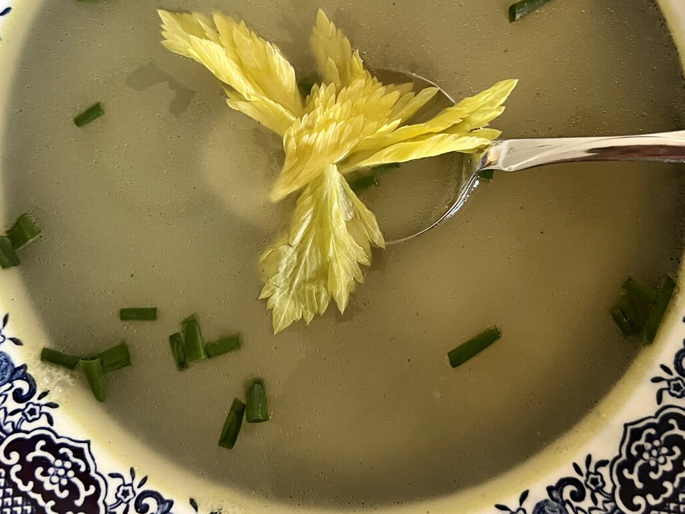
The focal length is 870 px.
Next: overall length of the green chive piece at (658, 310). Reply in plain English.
The overall length of the green chive piece at (658, 310) works out to 1.5 cm.
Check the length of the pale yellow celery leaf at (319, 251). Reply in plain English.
The actual length of the pale yellow celery leaf at (319, 251) is close to 3.4 cm.
